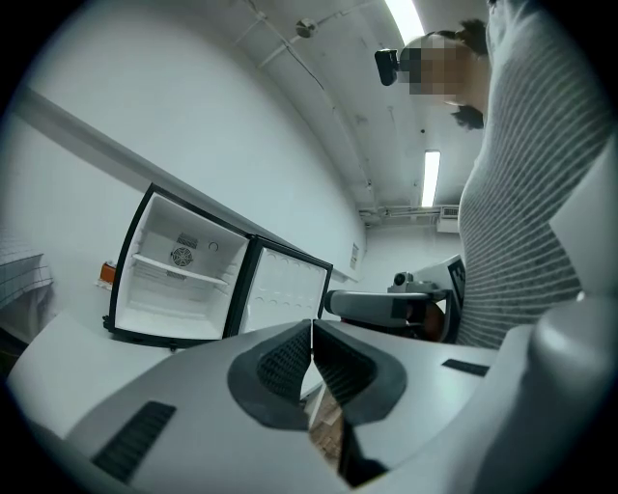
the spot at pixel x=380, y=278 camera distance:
3.3 meters
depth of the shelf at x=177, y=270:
0.4 meters
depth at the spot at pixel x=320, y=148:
1.9 meters
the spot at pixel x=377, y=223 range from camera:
3.6 meters
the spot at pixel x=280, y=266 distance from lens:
0.6 meters
